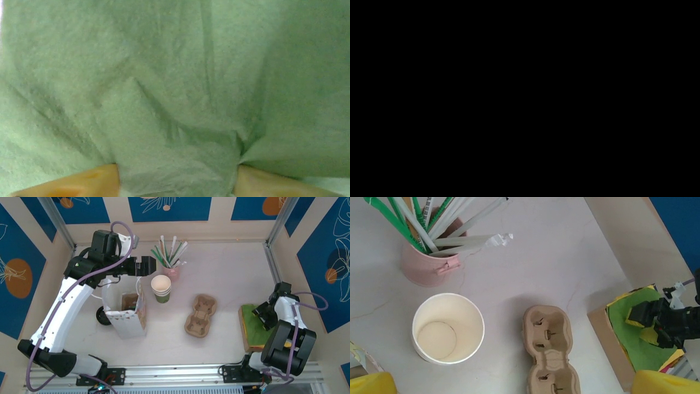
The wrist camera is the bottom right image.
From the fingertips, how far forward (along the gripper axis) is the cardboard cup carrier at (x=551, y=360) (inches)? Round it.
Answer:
11 inches
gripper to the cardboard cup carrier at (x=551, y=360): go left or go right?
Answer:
Right
